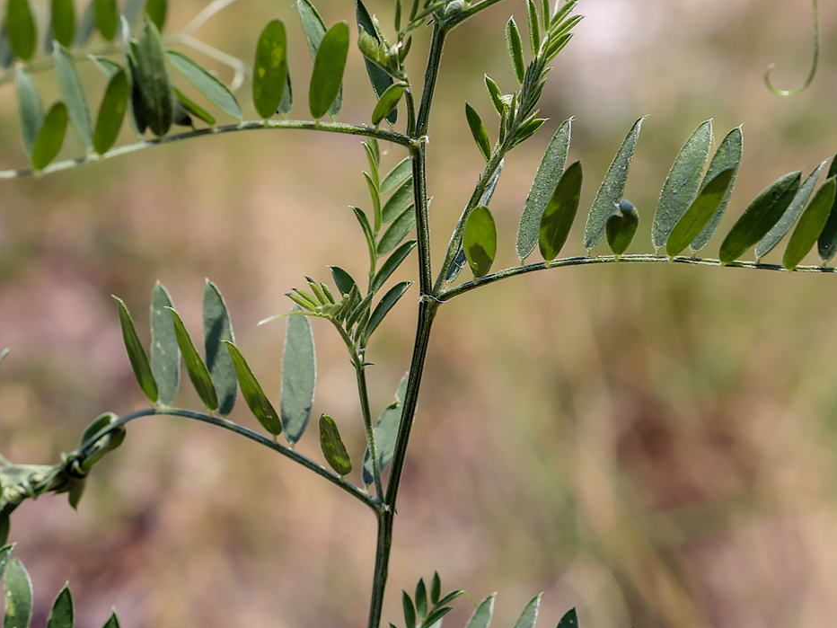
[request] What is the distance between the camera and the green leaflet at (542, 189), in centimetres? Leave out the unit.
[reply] 15.1
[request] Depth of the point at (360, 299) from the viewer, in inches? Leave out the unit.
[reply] 5.9
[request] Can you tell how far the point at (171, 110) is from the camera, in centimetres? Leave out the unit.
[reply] 15.0
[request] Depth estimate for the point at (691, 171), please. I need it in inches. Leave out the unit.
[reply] 6.0
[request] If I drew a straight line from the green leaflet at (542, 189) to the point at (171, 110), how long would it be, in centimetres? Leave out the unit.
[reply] 4.7
